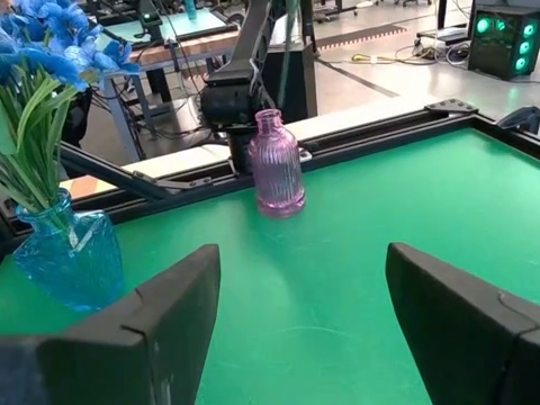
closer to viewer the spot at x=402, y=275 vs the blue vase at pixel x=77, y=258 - the spot at x=402, y=275
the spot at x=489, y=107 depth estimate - 2.507 m
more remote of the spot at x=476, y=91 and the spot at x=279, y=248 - the spot at x=476, y=91
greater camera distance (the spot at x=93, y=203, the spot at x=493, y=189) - the spot at x=93, y=203
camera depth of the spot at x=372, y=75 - 3.444 m
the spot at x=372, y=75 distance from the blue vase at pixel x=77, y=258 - 3.547 m
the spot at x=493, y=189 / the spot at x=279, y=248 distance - 0.275 m
